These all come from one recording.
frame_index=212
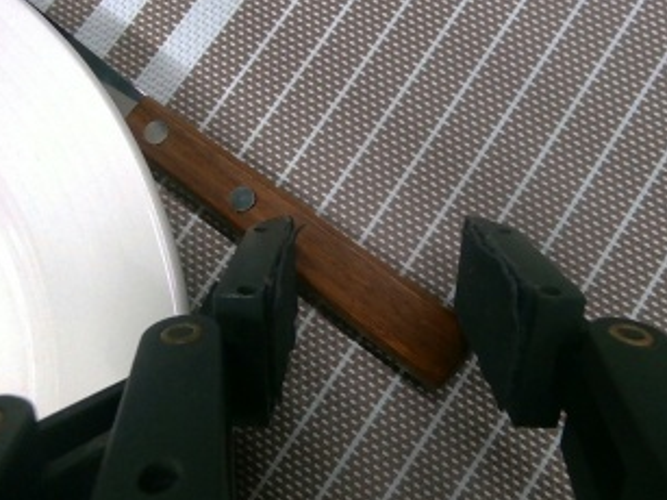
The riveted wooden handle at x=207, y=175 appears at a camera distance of 117 mm.
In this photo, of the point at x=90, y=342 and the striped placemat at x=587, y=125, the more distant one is the striped placemat at x=587, y=125.
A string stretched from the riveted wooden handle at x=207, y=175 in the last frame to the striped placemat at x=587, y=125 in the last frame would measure 96 mm.
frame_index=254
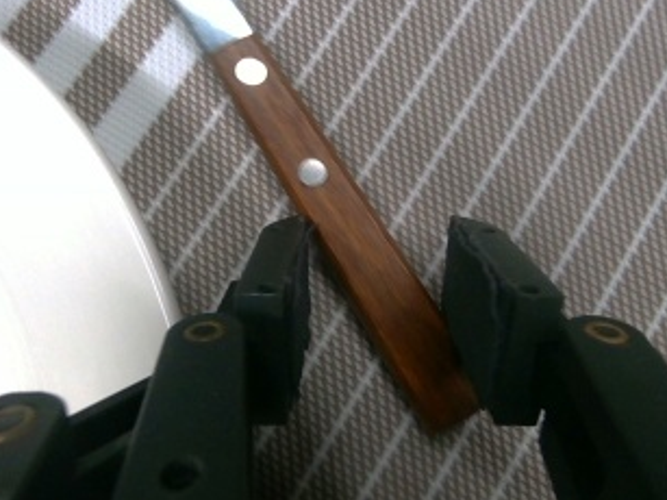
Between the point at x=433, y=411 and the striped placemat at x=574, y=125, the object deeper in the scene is the striped placemat at x=574, y=125.
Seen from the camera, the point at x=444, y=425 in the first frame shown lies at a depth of 112 mm.
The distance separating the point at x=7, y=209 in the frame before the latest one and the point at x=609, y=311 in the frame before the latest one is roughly 135 mm.
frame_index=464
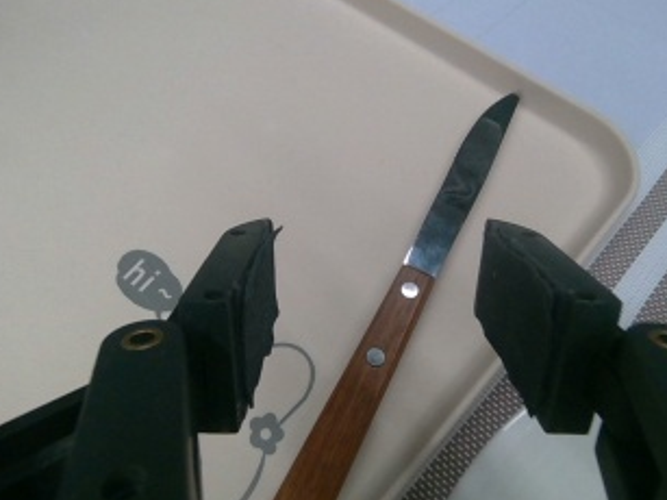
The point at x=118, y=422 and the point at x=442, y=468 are 114 mm apart.
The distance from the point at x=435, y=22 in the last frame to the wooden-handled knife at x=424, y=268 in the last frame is 134 mm.
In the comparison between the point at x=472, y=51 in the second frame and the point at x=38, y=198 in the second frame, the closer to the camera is the point at x=38, y=198 in the second frame.
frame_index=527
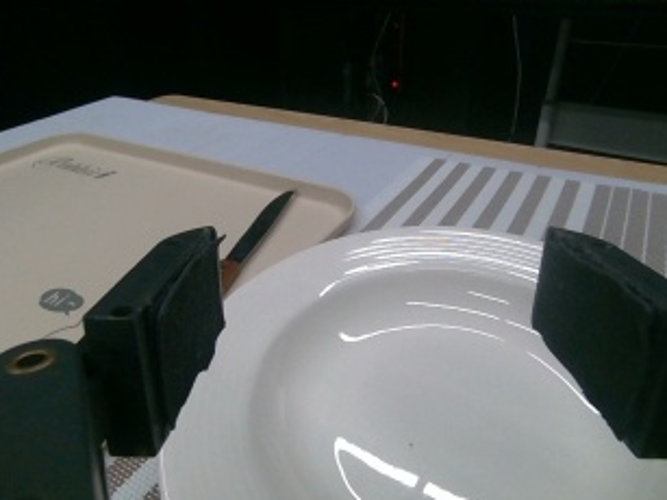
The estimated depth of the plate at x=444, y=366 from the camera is 215 mm.
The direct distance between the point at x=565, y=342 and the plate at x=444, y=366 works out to 129 mm.
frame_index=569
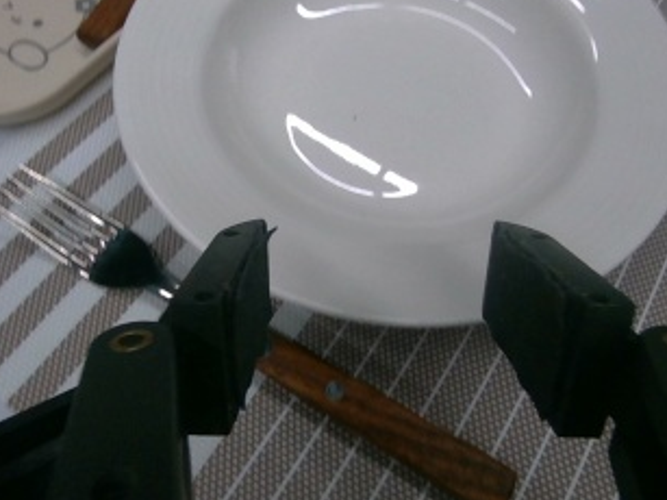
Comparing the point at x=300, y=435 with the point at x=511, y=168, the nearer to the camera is the point at x=300, y=435.
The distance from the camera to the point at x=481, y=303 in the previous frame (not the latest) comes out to 233 mm.
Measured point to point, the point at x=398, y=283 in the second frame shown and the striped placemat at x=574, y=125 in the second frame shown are 61 mm apart.
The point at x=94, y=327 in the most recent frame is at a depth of 171 mm.
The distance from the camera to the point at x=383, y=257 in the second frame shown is 95 mm.
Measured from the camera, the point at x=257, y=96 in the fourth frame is 1519 mm away.
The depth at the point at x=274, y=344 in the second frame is 70 mm.
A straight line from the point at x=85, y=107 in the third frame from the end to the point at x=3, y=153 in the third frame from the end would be 41 mm long.
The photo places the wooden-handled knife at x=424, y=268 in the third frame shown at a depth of 172 mm.
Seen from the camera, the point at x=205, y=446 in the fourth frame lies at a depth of 160 mm.
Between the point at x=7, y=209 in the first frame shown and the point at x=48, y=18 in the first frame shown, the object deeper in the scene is the point at x=48, y=18 in the first frame shown.
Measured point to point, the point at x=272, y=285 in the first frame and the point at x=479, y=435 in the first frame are 68 mm apart.
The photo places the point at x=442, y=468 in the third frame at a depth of 140 mm.
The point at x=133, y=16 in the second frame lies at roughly 116 mm from the camera.
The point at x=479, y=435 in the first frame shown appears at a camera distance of 111 mm.
